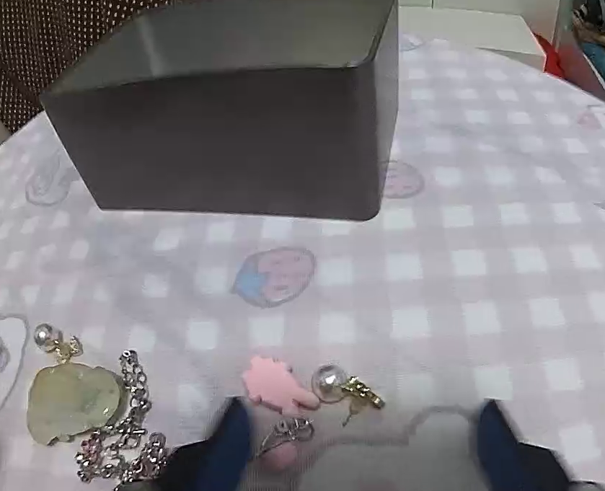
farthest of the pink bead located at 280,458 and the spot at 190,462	The pink bead located at 280,458
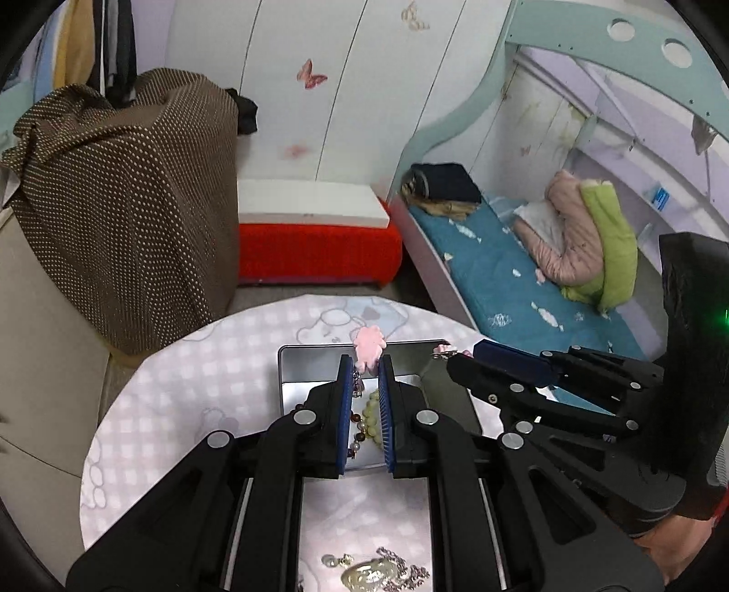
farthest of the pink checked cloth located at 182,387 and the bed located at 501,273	The bed
